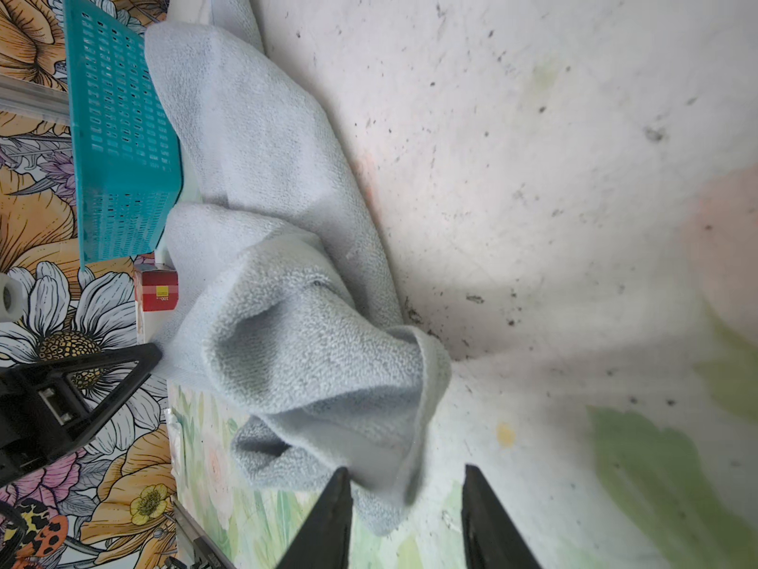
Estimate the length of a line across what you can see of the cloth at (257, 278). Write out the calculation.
Physical size ~ 31.1 cm
Endpoints: (147, 61), (386, 532)
Size in pixels = sqrt((386 - 147)**2 + (532 - 61)**2) = 528 px
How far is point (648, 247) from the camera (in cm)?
8.6
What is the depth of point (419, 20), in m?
0.137
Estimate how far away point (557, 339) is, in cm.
10.4
